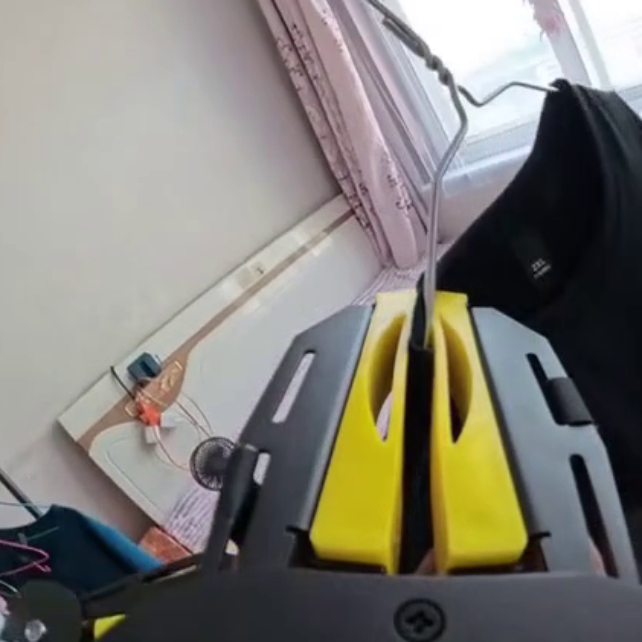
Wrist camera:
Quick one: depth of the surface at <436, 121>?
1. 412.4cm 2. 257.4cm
2
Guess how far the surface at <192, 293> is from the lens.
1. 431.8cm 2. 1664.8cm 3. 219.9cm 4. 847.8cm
3
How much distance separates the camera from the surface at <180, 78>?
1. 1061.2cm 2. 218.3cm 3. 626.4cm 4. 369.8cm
2
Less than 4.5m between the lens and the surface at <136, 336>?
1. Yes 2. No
1
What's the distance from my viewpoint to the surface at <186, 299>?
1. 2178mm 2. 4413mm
1
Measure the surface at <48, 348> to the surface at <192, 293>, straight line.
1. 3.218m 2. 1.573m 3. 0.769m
3
